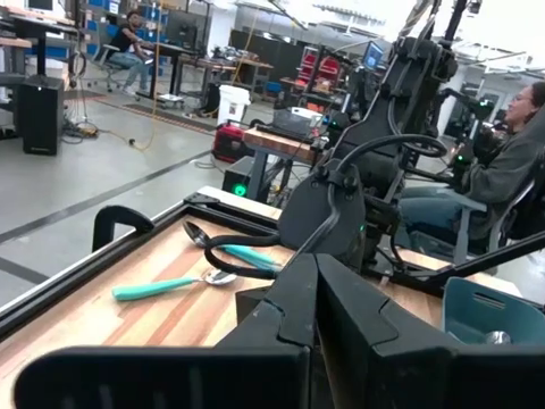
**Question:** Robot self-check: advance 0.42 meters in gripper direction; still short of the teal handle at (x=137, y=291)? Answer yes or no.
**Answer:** No.

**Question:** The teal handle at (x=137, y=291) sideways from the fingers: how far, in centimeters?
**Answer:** My estimate is 20.5 centimeters to the left.

